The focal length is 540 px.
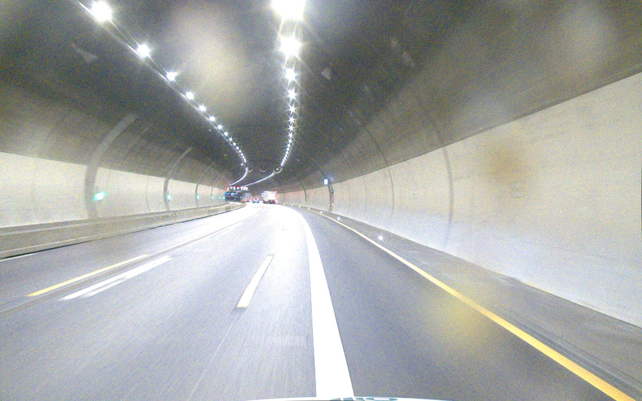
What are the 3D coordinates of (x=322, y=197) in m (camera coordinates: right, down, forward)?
(-0.49, 0.07, 74.08)

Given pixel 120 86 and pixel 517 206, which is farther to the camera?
pixel 120 86

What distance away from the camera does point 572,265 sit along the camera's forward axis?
859cm

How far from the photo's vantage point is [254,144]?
69494 mm

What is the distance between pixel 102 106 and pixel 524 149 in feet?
76.0

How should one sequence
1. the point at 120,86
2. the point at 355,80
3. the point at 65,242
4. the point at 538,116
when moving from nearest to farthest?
the point at 538,116 < the point at 65,242 < the point at 355,80 < the point at 120,86

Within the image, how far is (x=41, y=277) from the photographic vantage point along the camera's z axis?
10.2 meters

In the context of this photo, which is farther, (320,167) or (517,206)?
(320,167)

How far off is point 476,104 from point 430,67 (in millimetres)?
1922

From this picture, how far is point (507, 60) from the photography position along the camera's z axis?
9752 mm

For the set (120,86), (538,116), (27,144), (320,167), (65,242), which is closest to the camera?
(538,116)

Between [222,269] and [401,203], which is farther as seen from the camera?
[401,203]

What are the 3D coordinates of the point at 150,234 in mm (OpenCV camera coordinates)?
(-7289, 1459, 22436)

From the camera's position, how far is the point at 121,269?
1155 centimetres

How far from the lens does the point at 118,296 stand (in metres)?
8.33

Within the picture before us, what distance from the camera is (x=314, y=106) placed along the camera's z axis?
32.1m

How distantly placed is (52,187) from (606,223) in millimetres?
26336

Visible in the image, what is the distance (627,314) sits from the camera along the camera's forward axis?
6943mm

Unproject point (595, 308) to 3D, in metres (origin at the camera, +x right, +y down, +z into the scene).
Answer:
(3.78, 1.49, 7.59)

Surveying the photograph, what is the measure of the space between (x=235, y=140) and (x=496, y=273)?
2076 inches

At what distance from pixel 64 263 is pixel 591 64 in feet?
37.2

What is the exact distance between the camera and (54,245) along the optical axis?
1520cm

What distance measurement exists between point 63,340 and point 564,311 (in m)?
6.19
